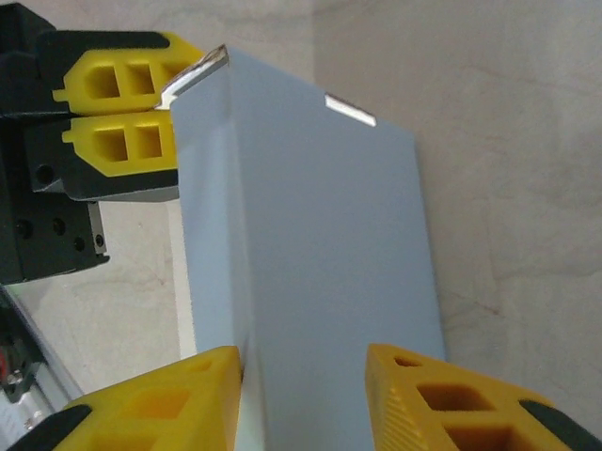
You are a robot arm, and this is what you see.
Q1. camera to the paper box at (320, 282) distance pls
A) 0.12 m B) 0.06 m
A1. A

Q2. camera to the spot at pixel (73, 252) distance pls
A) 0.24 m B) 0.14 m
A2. B

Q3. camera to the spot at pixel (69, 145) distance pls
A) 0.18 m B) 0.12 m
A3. B

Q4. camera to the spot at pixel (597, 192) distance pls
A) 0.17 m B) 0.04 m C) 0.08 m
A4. A

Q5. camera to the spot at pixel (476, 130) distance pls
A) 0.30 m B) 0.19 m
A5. B

